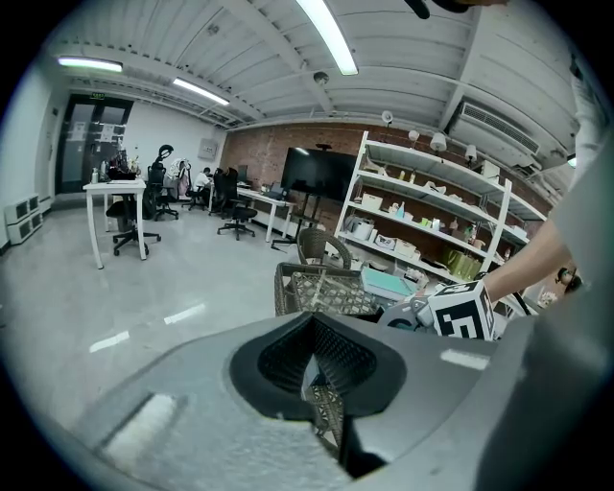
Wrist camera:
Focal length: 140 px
Prompt: Between the spot at pixel (252,265) and the spot at pixel (325,140), which is further from where the shot was taken?
Response: spot at pixel (325,140)

Prompt: Which one's further back, the spot at pixel (278,118) or the table seen at (321,287)?
Response: spot at pixel (278,118)

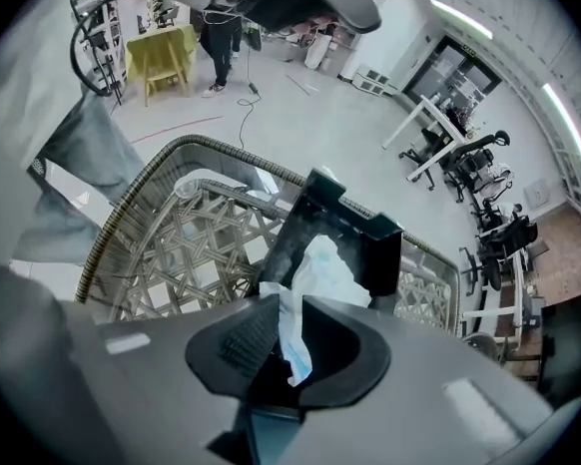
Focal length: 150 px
Prompt: Between the spot at pixel (386,191) and the spot at pixel (254,186), which is further from where the shot was taken?
Response: spot at pixel (386,191)

Prompt: Which one's further back, the spot at pixel (262,181) or the spot at pixel (230,101)?
Response: spot at pixel (230,101)

